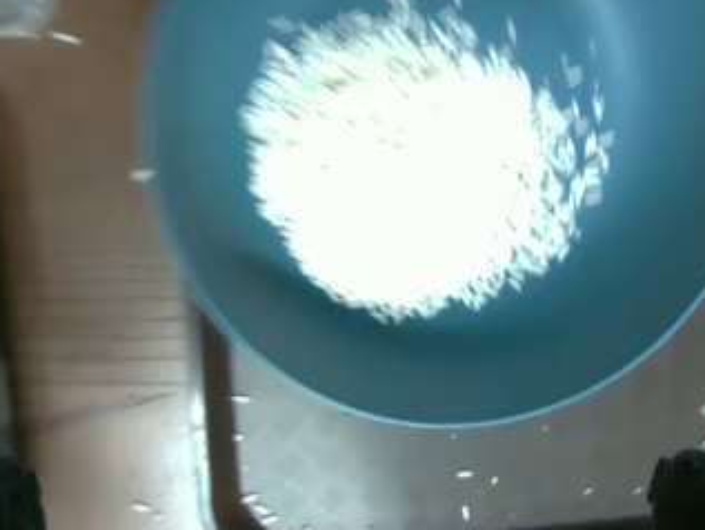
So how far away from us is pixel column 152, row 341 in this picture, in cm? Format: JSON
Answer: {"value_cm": 28.1}
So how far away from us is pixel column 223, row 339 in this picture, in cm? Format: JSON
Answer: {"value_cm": 28.3}
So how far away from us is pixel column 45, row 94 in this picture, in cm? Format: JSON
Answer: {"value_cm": 25.6}
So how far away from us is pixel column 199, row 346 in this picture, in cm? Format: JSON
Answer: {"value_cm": 28.3}
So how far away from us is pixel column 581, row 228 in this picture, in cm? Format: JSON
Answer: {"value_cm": 28.7}
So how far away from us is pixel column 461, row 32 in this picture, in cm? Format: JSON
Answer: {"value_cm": 26.4}
